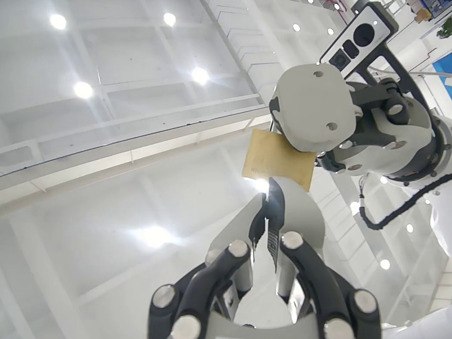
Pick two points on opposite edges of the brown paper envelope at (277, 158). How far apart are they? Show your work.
Actual span ≈ 4.0 cm
Endpoints: (247, 152), (313, 166)
Span in pixels = √((313 - 247)² + (166 - 152)²) = 67 px
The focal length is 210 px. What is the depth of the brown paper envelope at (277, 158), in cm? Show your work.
Distance from the camera = focal length × actual span / span in pixels = 210 × 4.0 / 67 = 12.5 cm
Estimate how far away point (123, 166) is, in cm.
278.2
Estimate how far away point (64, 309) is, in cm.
203.7
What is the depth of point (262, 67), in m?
3.789
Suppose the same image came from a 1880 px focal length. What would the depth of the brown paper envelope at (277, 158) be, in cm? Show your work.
Distance from the camera = focal length × actual span / span in pixels = 1880 × 4.0 / 67 = 112.2 cm
